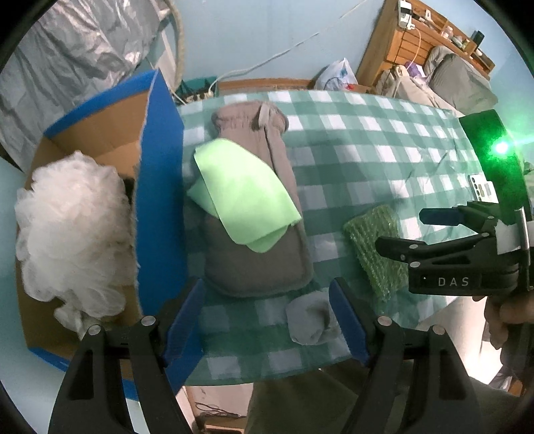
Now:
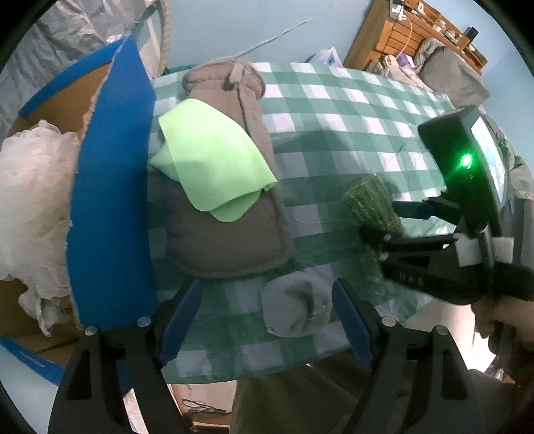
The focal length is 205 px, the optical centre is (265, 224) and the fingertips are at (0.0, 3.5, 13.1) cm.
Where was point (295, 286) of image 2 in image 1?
[314, 304]
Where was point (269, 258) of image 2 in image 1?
[294, 280]
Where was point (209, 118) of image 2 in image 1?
[241, 158]
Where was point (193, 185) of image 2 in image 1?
[231, 222]
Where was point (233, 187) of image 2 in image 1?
[266, 224]
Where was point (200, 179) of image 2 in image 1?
[236, 216]
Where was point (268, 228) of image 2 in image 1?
[293, 255]
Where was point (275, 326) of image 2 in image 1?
[298, 336]
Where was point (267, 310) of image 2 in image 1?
[291, 323]
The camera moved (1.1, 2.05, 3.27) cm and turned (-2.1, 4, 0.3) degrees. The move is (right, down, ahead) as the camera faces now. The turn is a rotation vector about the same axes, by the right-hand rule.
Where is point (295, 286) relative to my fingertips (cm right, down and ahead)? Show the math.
Same point in image 1: (314, 304)
Lens distortion: small
Corrected for the turn = (314, 304) rotated by (2.1, -4, -0.3) degrees = (299, 294)
Parallax in y = 294 - 286 = 8 px, too small to triangulate
Estimated depth: about 13.9 cm
Right of the camera: about 2.1 cm
Down from the camera: about 4.4 cm
Offset = (right, down, depth) - fingertips = (2.1, 4.4, 13.9) - (0.0, 3.5, 13.1) = (2.1, 0.9, 0.8) cm
Would the fingertips close on that exact spot? maybe
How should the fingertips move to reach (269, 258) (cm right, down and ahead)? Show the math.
Same point in image 1: (294, 280)
Lens distortion: too large to triangulate
Estimated depth: about 16.2 cm
Right of the camera = (x - centre x) * depth / focal length = (269 - 265) * 16.2 / 205 = 0.3 cm
Down from the camera = (y - centre y) * depth / focal length = (258 - 224) * 16.2 / 205 = 2.7 cm
Offset = (right, down, depth) - fingertips = (0.3, 2.7, 16.2) - (0.0, 3.5, 13.1) = (0.3, -0.8, 3.1) cm
Would the fingertips close on that exact spot? no
